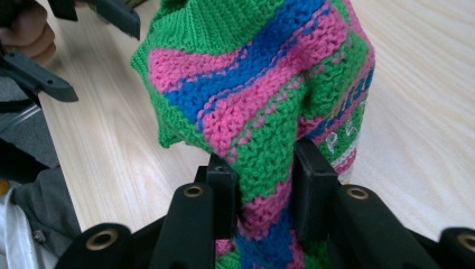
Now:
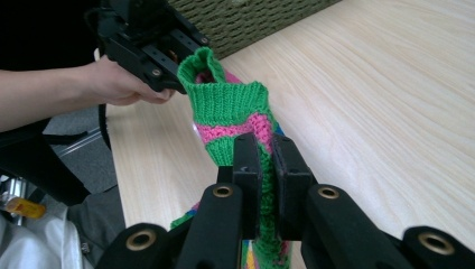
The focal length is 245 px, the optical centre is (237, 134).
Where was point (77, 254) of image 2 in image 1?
[29, 246]
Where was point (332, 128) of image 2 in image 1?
hidden
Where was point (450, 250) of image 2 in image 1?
on the gripper
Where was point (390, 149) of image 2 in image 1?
[408, 84]
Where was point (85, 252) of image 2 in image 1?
[41, 241]
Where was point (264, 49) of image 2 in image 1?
out of view
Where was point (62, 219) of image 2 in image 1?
[3, 204]
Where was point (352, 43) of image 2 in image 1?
out of view
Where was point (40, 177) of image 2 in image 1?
out of view
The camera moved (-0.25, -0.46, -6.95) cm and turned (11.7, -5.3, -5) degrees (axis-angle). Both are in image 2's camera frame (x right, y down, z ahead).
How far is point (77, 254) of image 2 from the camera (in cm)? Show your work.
In image 1: (29, 246)
Lens distortion: small
With the camera's turn undone = (29, 246) rotated by (-11.7, 5.3, 5) degrees = (34, 282)
Parallax in x = 34 − 77 = -43 px
Pixels from centre = 34 − 237 = -203 px
Depth = (focal length × move right − pixels from centre × move ahead) / parallax = (245 × (-0.25) − (-203) × (-6.95)) / (-43) = (-61.25 − 1410.85) / (-43) = -1472.1 / (-43) = 34.2 cm
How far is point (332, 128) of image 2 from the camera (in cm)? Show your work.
In image 1: hidden, so can't triangulate
Depth by eye ≈ 28.7 cm
